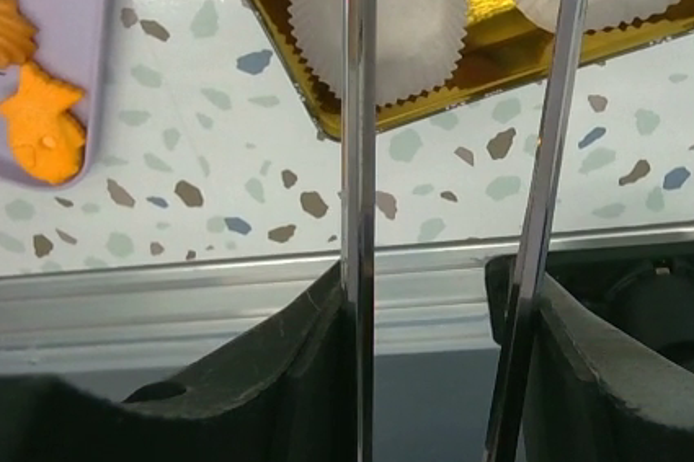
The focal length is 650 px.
1. Does the fish cookie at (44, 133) come before or after the image centre in a right-to-left scan?
after
2. If x were measured leftward from the right edge, which of the fish cookie and the image centre would have the higher x, the object or the centre?
the object
